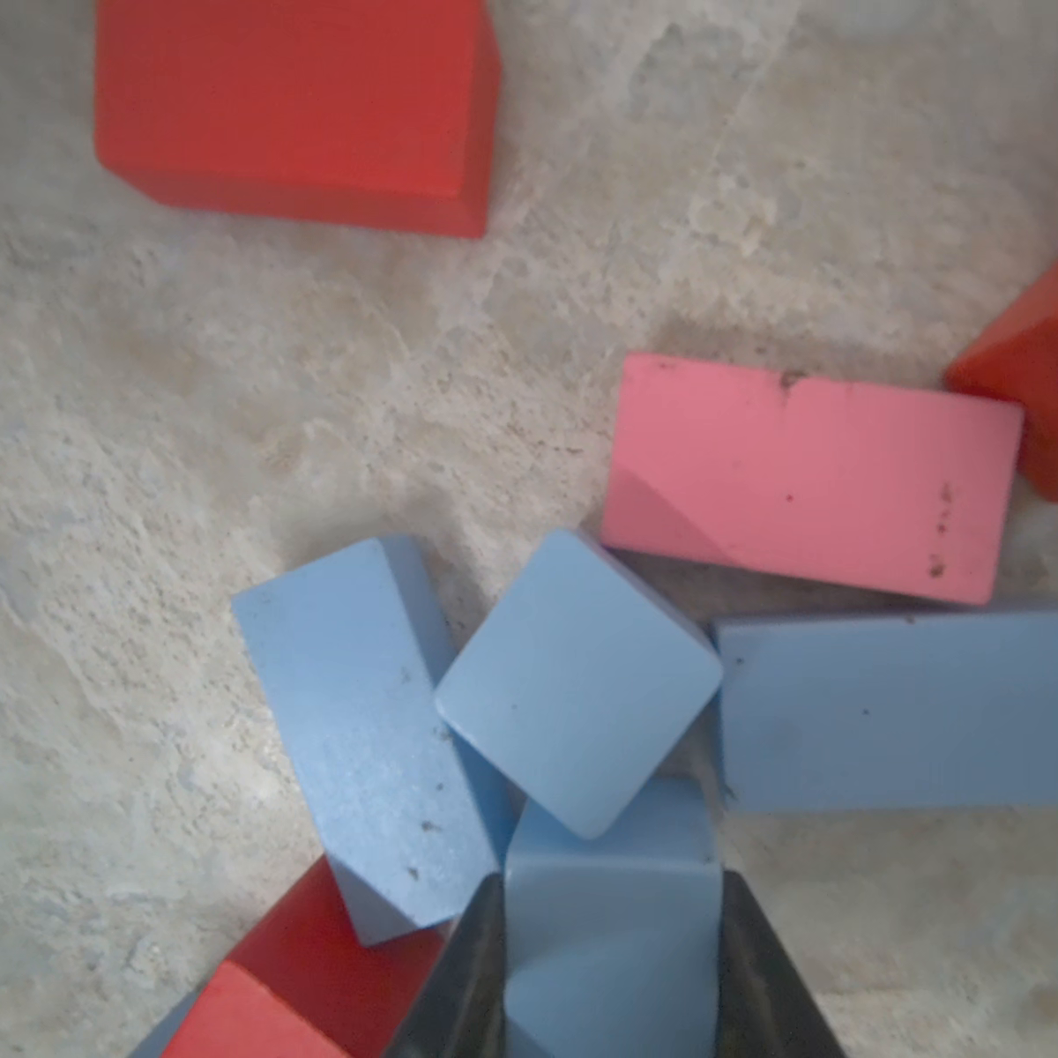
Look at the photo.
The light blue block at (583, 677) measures 1.2 in across.
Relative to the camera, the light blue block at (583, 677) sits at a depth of 3.3 in.
